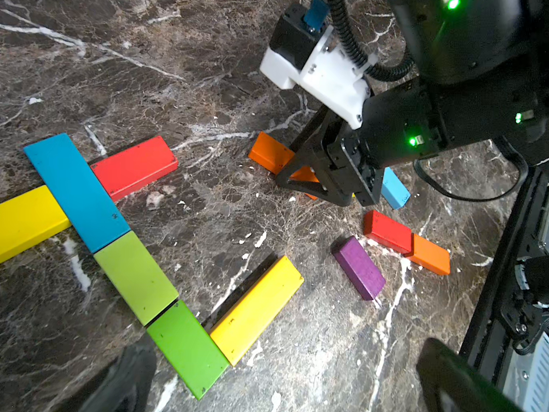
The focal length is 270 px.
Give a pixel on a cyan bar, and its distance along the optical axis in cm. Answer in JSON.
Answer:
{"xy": [75, 192], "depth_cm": 20.5}

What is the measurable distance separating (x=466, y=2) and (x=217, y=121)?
0.749 feet

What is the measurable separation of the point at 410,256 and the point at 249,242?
0.202 meters

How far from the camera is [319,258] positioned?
28.6 centimetres

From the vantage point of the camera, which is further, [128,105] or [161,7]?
[161,7]

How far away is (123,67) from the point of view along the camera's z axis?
268 millimetres

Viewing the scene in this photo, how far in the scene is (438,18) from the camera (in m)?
0.125

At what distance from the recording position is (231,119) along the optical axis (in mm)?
298

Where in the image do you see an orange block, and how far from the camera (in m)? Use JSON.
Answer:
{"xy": [269, 153], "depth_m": 0.287}

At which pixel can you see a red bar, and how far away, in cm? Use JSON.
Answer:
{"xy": [133, 167], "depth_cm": 22.7}

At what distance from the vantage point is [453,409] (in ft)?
0.263

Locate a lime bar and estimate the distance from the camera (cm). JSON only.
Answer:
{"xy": [135, 277], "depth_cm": 20.3}

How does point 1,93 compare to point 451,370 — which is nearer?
point 451,370

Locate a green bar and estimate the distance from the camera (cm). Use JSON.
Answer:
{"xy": [185, 347], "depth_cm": 20.1}

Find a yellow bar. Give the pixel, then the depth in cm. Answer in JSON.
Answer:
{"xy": [1, 231], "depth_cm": 18.1}

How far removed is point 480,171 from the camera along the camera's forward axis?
1.564 ft

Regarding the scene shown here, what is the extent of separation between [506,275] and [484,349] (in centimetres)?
12.1

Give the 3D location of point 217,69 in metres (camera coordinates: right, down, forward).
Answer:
(-0.066, -0.150, 0.313)

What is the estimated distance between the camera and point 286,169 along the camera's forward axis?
0.861 ft

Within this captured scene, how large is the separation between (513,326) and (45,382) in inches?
19.76

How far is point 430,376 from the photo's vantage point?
0.088m

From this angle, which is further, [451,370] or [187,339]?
[187,339]

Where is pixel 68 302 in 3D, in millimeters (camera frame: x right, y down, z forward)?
(-144, 63, 195)
